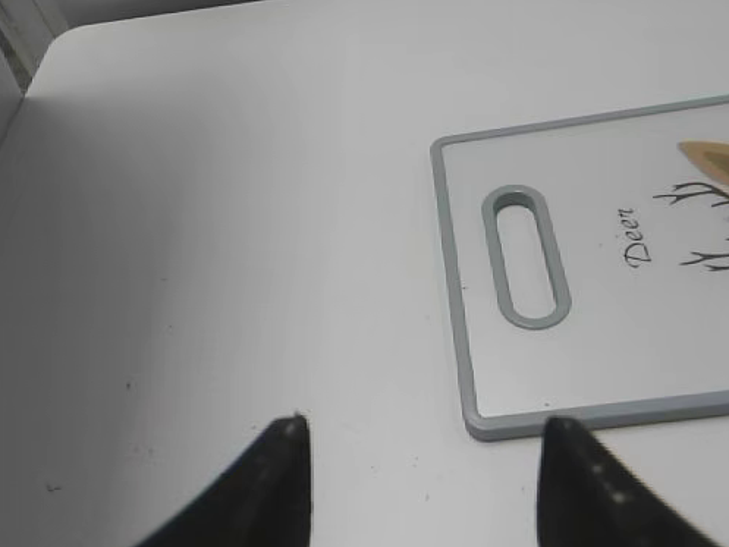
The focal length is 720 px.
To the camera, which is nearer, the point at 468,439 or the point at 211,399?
the point at 468,439

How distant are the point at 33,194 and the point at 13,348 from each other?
0.138m

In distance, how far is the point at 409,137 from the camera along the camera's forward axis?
0.507 m

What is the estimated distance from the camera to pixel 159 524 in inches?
3.38

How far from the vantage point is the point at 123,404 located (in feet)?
1.322

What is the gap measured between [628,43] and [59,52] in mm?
479

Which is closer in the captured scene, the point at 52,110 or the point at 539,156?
the point at 539,156

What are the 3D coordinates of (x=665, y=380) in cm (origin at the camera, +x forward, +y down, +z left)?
(35.2, 5.3, -14.9)

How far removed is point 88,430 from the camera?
1.299 ft

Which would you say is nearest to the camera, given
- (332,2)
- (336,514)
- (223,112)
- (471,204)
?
(336,514)

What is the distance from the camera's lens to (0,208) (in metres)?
0.528

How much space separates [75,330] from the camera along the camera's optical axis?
1.454ft

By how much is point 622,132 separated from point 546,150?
0.171 feet

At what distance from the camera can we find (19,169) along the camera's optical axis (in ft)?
1.817

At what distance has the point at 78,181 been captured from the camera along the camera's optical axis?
534 millimetres

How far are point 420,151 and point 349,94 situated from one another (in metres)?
0.089

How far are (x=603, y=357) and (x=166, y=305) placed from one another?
0.255 m

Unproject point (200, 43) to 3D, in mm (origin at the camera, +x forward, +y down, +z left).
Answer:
(628, -196, 139)

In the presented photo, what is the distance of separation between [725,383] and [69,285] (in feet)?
1.260

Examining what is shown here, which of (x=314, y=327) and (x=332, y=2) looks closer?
(x=314, y=327)

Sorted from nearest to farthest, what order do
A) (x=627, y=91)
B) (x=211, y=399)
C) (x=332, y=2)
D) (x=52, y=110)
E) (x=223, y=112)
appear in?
(x=211, y=399) → (x=627, y=91) → (x=223, y=112) → (x=52, y=110) → (x=332, y=2)

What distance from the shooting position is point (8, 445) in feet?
1.308

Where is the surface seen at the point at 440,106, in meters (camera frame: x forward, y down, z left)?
(0.523, -0.122, -0.056)
